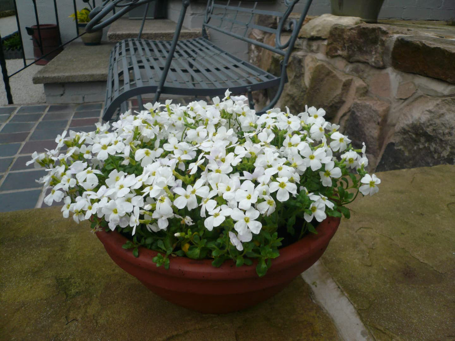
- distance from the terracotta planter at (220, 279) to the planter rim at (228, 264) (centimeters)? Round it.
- 2 centimeters
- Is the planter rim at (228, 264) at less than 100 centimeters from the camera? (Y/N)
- Y
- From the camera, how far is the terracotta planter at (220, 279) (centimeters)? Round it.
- 64 centimeters
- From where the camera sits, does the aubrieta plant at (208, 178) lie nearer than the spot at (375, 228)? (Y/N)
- Y
